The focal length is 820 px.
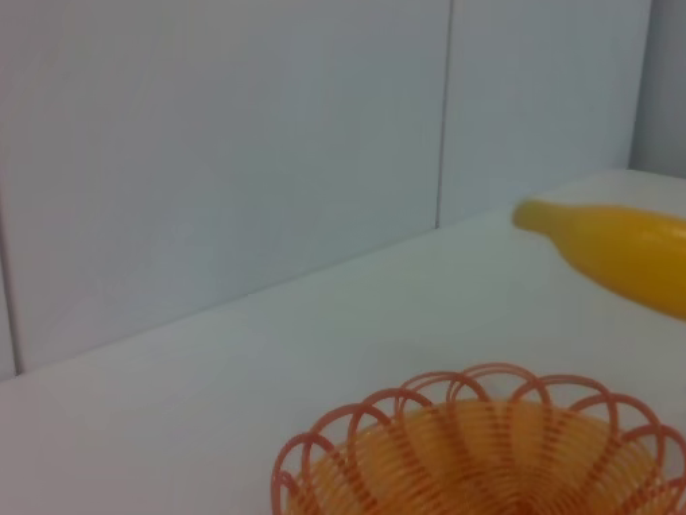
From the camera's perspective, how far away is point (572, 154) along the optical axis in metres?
0.859

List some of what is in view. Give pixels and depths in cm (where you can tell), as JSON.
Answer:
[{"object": "pale panelled wall", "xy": [198, 136], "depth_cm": 49.9}, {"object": "basket", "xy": [483, 488], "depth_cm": 35.5}, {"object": "banana", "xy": [658, 260]}]

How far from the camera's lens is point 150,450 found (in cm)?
39.1

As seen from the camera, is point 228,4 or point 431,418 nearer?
point 431,418

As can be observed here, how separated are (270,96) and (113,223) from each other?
13.4 cm

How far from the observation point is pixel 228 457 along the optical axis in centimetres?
38.8

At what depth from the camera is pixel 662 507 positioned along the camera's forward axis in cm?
32.3

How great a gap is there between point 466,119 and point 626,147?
12.79 inches

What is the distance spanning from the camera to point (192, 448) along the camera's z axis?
39.4 centimetres

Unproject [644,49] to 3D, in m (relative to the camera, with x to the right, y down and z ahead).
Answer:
(0.327, -0.226, 0.912)

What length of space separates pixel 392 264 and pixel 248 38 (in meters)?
0.213

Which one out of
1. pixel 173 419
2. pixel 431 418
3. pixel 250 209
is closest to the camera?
pixel 431 418

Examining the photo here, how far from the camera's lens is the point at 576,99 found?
2.725 ft

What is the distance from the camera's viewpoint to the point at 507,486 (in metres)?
0.357

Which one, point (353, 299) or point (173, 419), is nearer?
point (173, 419)

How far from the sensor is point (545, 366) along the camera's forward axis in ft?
1.583

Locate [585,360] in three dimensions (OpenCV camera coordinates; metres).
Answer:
(0.143, 0.061, 0.490)

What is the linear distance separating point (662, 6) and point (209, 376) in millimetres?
688
